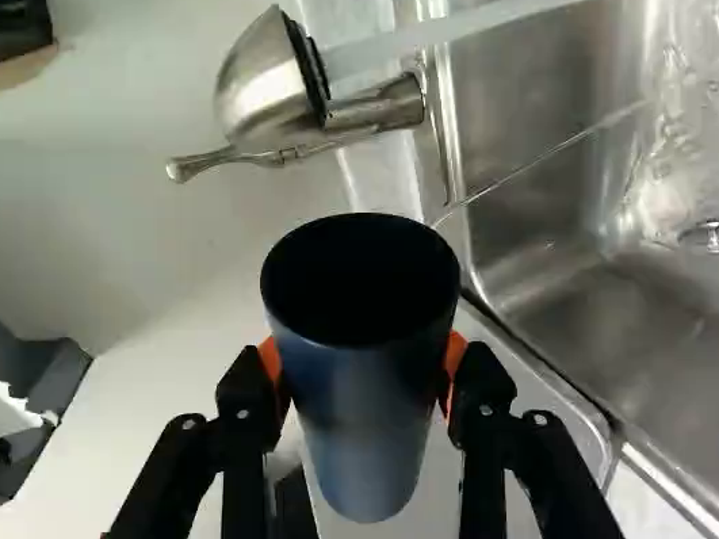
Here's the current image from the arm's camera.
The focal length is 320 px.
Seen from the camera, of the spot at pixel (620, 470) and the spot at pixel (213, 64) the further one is the spot at pixel (213, 64).
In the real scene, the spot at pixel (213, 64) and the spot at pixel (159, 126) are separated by 96 mm, point to point.
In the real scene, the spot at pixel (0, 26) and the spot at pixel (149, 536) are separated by 446 mm, point to point.
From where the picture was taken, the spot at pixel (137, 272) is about 437 mm away.
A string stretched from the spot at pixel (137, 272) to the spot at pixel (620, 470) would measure 592 mm.
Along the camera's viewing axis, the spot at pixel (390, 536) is 422 mm out.
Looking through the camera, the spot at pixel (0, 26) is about 283 mm away.
